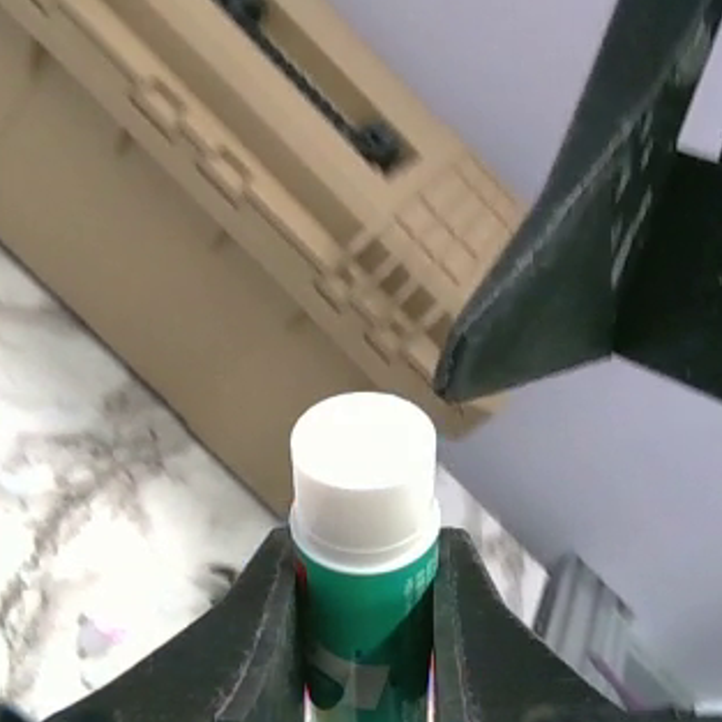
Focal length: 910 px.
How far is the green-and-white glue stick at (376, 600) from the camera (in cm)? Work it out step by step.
Actual size ≈ 1.6 cm
Edges: (301, 600), (430, 600)
Apparent size = 430 - 301 = 129 px
Depth = focal length · actual size / apparent size = 910 · 1.6 / 129 = 11.3 cm
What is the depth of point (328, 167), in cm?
49.8
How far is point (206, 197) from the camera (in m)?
0.496
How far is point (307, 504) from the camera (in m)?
0.110
